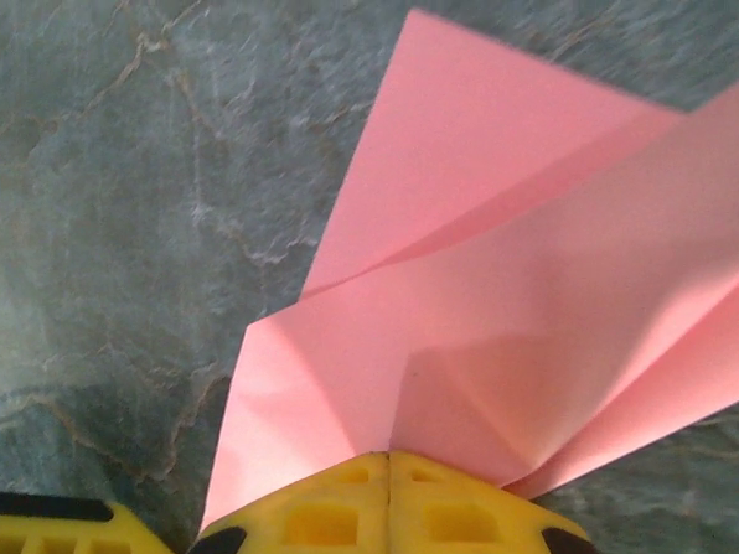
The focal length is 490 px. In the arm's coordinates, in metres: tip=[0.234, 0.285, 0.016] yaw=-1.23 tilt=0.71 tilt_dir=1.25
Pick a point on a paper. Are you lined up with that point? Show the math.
Paper: at (546, 279)
Going straight down, the gripper lands at: (396, 474)
Offset right in the image ≈ 0.028 m
Offset up in the image ≈ 0.038 m
Image right, in the arm's axes = (cos(yaw), sin(yaw)) = (cos(-1.23), sin(-1.23)) = (0.334, -0.942)
Image up, in the arm's axes = (-sin(yaw), cos(yaw)) = (0.942, 0.334)
Move = offset right * image right + offset up * image up = 0.028 * (0.334, -0.942) + 0.038 * (0.942, 0.334) = (0.045, -0.014) m
Target = tip + move = (0.234, 0.285) + (0.045, -0.014) = (0.279, 0.271) m
Distance to move = sqrt(0.045^2 + (-0.014)^2) = 0.047 m
Lined up (within 0.02 m)? 0.047 >= 0.02, so no
